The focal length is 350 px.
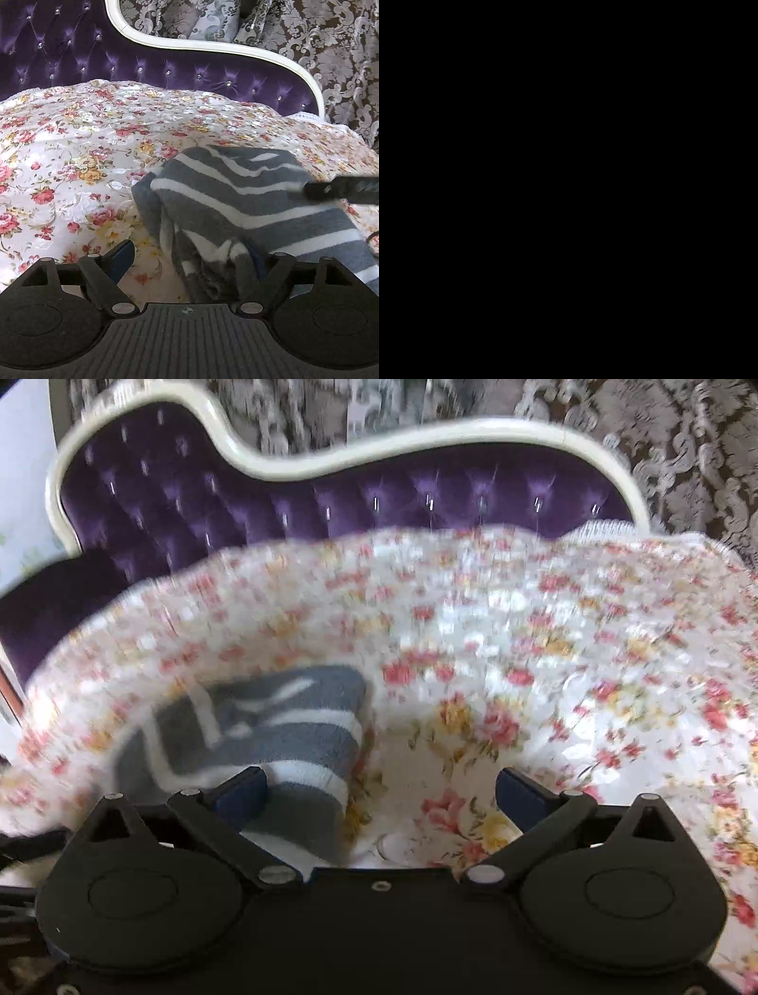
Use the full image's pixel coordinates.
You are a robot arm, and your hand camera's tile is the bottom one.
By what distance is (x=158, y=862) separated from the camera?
0.171 ft

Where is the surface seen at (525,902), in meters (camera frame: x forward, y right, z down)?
(0.047, 0.023, 0.034)

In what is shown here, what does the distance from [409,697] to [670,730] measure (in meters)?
0.178

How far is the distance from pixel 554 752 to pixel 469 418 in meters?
0.576

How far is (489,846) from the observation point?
0.476 feet

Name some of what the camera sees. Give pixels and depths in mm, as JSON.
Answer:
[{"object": "floral bedspread", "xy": [545, 664], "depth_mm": 238}, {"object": "garment", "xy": [266, 730], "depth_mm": 171}]

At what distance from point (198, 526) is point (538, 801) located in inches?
31.09

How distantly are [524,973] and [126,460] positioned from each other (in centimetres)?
93.3

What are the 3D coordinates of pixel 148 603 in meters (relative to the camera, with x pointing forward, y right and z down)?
(0.494, -0.403, -0.150)

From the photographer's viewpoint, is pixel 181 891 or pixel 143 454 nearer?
pixel 181 891

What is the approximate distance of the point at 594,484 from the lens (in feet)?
1.428

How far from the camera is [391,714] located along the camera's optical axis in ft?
0.675

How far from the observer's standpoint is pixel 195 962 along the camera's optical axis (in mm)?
33

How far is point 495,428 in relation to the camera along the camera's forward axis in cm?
44.8

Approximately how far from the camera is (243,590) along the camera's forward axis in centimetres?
44.1

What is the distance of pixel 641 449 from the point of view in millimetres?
375

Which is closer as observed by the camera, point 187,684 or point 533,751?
point 533,751

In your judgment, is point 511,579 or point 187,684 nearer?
point 187,684
